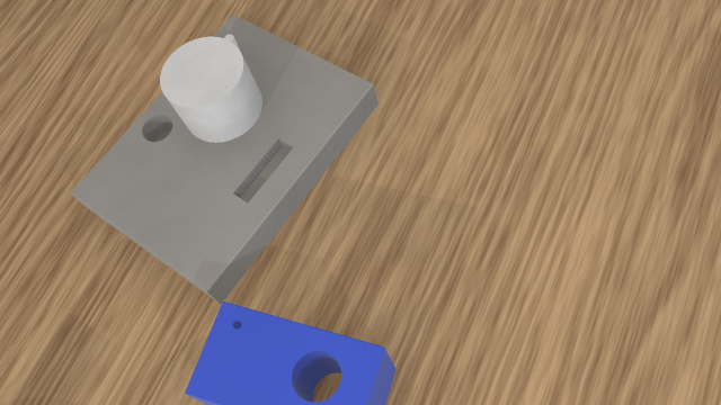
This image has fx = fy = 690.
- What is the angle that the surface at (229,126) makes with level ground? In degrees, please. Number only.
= 90
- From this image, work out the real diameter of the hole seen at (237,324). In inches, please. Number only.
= 0.2
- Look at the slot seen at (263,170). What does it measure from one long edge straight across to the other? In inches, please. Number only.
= 0.5
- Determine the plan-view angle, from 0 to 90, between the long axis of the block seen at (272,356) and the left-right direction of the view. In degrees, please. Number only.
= 18
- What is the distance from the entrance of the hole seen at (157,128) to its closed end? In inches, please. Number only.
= 0.7
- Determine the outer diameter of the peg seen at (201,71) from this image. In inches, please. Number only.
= 1.9
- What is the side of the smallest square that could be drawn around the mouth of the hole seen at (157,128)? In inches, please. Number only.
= 0.8
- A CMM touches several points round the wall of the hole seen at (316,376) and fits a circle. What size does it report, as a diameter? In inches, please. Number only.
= 0.9
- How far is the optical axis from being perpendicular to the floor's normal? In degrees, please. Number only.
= 62
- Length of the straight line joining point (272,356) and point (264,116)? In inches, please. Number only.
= 6.1
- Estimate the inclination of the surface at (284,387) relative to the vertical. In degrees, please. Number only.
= 90
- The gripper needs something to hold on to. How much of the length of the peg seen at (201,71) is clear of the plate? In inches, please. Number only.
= 1.4
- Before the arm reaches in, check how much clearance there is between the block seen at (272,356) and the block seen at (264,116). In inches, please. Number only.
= 0.9
